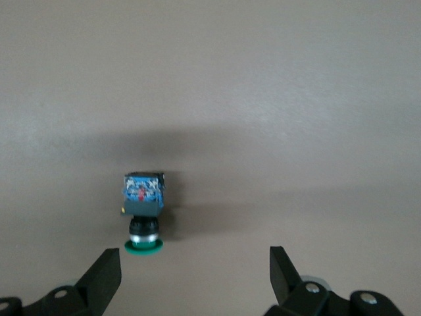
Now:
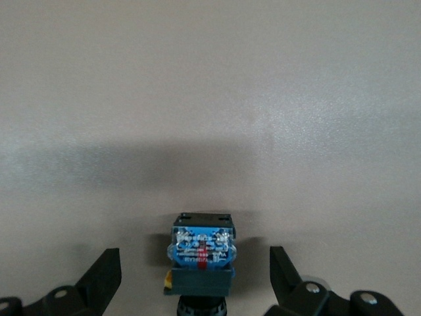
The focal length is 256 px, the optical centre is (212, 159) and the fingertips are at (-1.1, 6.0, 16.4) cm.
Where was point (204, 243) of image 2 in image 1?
[141, 186]
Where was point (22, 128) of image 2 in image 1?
[37, 118]
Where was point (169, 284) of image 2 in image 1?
[123, 210]
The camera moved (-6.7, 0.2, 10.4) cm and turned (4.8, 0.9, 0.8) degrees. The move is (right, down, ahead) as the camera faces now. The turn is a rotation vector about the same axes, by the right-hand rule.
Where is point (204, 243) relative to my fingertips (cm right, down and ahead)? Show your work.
Same point in image 1: (141, 186)
Lens distortion: small
Corrected for the turn = (141, 186) rotated by (-4.8, -0.9, -0.8) degrees = (136, 209)
Parallax in x = 136 - 204 = -68 px
Pixels from centre = 136 - 212 = -76 px
Depth = (focal length · move right - pixels from centre · move ahead) / parallax = (256 · (-6.7) - (-76) · 10.4) / (-68) = (-1715.2 - (-790.4)) / (-68) = -924.8 / (-68) = 13.6 cm
Right of the camera = (x - centre x) · depth / focal length = (204 - 212) · 13.6 / 256 = -0.4 cm
Down from the camera = (y - centre y) · depth / focal length = (243 - 159) · 13.6 / 256 = 4.5 cm
From the fingertips = (right, down, depth) - fingertips = (-0.4, 4.5, 13.6) - (-1.1, 6.0, 16.4) = (0.7, -1.5, -2.8) cm
Between the fingers? maybe
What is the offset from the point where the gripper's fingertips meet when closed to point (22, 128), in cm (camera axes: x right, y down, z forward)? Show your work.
Same point in image 1: (37, 118)
Lens distortion: small
Corrected for the turn = (37, 118) rotated by (-4.8, -0.9, -0.8) degrees = (32, 142)
Parallax in y = 142 - 128 = 14 px
Pixels from centre = 142 - 159 = -17 px
Depth = (focal length · move down - pixels from centre · move ahead) / parallax = (256 · 0.2 - (-17) · 10.4) / 14 = (51.2 - (-176.8)) / 14 = 228 / 14 = 16.3 cm
Right of the camera ≈ -12.3 cm
Down from the camera ≈ -2.0 cm
From the fingertips = (right, down, depth) - fingertips = (-12.3, -2.0, 16.3) - (-1.1, 6.0, 16.4) = (-11.2, -8.0, -0.1) cm
Between the fingers? no
